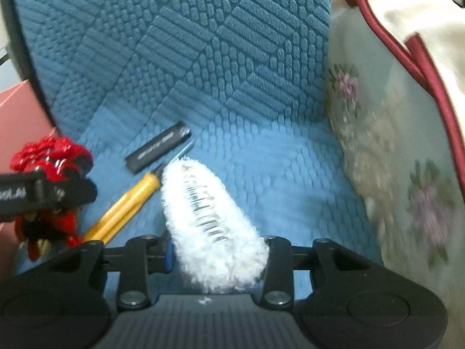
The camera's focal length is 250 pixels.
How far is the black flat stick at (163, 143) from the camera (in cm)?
30.5
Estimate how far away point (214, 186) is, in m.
0.136
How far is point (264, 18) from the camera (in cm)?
21.7
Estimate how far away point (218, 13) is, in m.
0.220
